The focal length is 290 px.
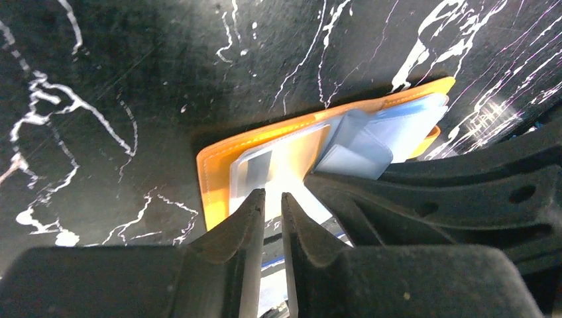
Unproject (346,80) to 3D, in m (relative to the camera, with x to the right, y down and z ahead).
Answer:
(0.033, -0.037, 0.131)

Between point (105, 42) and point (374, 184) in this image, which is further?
point (374, 184)

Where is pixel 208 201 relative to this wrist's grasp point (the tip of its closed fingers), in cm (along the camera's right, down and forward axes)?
(-3.4, 0.4, 0.4)

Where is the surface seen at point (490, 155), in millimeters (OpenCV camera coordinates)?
(89, -3, 118)

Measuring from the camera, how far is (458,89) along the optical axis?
19.5cm

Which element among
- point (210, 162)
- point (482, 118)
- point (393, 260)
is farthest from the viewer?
point (482, 118)

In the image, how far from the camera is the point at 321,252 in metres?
0.073

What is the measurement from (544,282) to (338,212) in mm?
95

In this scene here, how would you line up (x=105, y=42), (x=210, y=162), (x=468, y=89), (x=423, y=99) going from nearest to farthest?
(x=105, y=42)
(x=210, y=162)
(x=423, y=99)
(x=468, y=89)

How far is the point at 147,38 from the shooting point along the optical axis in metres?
0.076

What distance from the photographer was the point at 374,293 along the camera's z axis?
0.099 feet

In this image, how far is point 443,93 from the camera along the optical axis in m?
0.182

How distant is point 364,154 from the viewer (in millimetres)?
145

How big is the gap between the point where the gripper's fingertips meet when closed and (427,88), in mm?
113

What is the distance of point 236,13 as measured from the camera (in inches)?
3.23

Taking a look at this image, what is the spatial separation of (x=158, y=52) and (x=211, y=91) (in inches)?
0.92

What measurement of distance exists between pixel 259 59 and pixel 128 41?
4.1 cm

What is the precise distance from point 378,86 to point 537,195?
0.272ft

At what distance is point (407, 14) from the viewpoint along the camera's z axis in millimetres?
115

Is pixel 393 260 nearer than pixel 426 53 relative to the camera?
Yes

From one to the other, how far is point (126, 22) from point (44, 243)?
0.109 m

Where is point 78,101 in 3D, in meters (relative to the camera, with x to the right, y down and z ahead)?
(-0.057, -0.017, 0.081)

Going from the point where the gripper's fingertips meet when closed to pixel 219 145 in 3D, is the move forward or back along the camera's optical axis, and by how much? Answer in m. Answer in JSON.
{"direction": "back", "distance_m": 0.026}

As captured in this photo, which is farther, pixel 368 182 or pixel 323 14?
pixel 368 182

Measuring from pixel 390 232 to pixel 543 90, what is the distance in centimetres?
30.3

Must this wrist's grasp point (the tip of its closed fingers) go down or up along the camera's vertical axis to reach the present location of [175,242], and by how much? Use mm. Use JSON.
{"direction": "down", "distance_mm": 34}

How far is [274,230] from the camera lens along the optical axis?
0.256 metres
